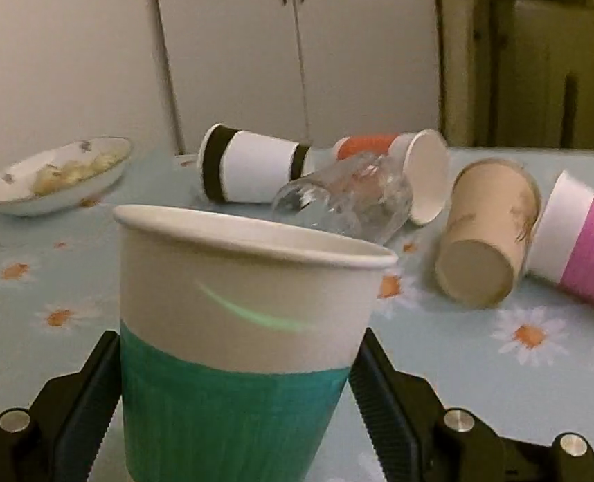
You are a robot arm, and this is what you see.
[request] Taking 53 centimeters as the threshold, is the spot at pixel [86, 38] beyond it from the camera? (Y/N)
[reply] Y.
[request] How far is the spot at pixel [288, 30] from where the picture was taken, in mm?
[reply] 1382 millimeters.
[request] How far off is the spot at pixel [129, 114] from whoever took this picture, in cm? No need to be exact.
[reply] 128 centimeters.
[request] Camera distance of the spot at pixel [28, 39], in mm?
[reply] 765 millimeters.
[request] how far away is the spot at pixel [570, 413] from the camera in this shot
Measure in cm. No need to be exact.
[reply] 17 centimeters.
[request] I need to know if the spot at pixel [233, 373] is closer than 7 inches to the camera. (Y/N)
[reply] Y.
